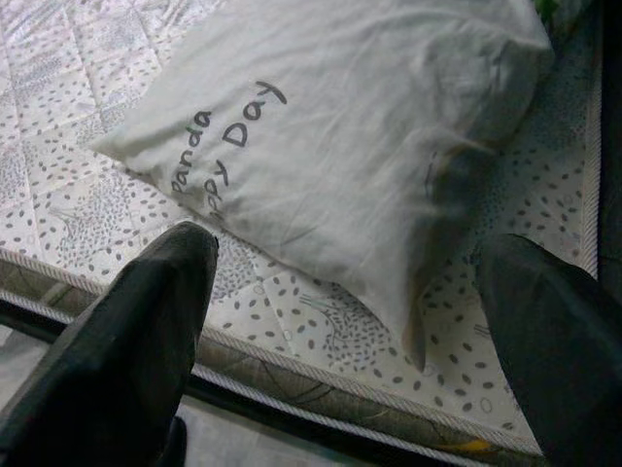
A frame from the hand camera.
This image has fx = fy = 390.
**Question:** What's the z-distance of point (466,117) from the camera, in cm?
**Answer:** 31 cm.

**Question:** Is point (182,17) less than 100 cm from the camera? Return a boolean.
**Answer:** True

**Question:** How far is it from point (360,201) over to point (587,256), in cm?
**Answer:** 25 cm.

